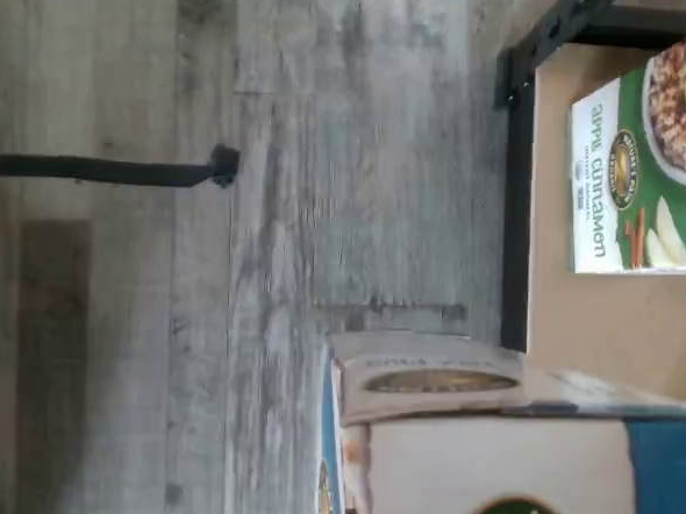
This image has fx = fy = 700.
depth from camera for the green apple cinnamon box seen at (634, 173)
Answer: ~431 mm
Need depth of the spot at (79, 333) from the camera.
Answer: ~578 mm
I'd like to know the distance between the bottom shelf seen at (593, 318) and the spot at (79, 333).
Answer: ~407 mm
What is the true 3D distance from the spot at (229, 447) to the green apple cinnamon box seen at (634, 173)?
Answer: ~372 mm
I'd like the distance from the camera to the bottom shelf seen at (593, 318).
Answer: ~526 mm
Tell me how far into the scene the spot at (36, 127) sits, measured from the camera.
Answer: ~587 mm
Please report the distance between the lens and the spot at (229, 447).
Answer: ~578 mm
